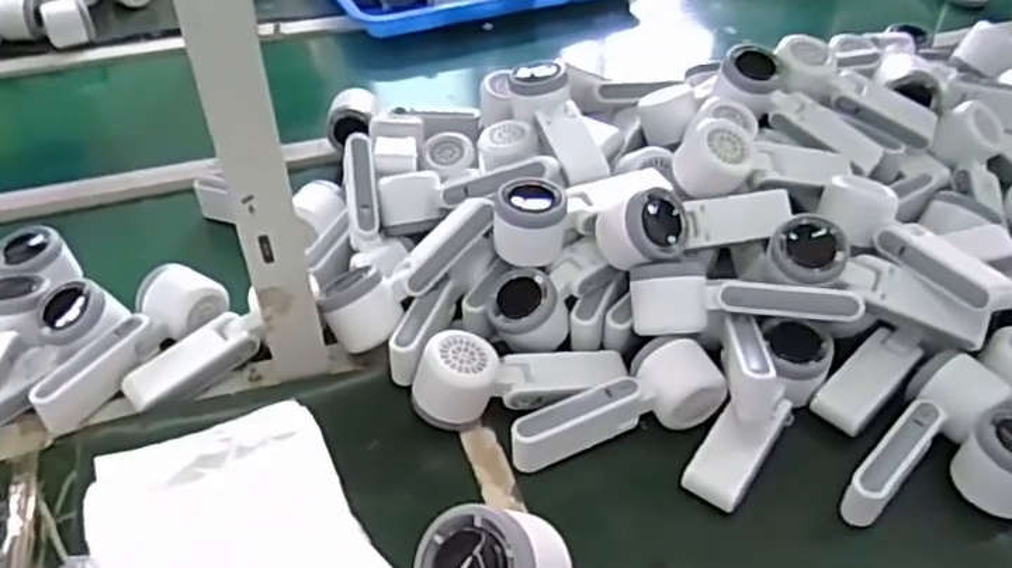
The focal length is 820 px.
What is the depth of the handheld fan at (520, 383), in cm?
64.1
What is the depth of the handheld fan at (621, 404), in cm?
61.3
